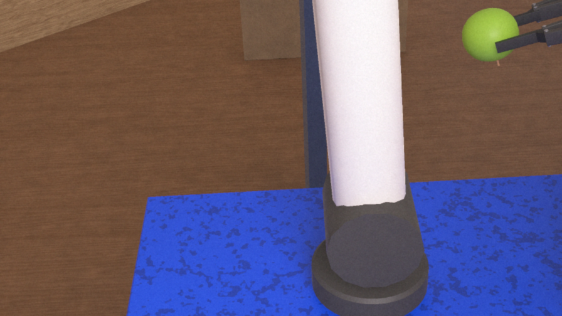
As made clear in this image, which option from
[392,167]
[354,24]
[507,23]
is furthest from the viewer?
[507,23]

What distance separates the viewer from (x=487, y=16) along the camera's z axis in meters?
0.920

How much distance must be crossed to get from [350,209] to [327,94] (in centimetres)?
12.8

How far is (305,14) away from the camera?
6.619ft

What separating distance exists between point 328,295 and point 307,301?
39mm

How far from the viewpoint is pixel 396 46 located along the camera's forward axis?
0.732 metres

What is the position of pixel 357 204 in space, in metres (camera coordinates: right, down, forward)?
(0.079, 0.048, 0.811)

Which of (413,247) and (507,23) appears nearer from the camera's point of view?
(413,247)

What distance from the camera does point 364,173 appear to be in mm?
787

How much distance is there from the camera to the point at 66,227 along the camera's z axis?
256.1cm

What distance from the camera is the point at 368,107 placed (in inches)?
29.34

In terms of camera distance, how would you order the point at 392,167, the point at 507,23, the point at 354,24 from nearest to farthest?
the point at 354,24
the point at 392,167
the point at 507,23

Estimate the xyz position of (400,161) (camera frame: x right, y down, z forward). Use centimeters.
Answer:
(12.1, 0.3, 80.1)

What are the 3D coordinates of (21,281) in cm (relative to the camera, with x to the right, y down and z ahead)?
(-77.0, 36.8, 235.3)

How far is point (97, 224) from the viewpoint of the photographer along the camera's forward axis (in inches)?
101.06

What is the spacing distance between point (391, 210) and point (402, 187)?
0.111 ft

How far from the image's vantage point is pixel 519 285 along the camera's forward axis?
90.5cm

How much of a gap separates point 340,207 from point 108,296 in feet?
5.245

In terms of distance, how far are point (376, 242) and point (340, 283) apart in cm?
8.2

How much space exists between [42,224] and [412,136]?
134.2cm

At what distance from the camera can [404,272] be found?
837 mm

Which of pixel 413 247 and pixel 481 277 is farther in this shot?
pixel 481 277

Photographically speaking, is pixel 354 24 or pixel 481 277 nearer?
pixel 354 24
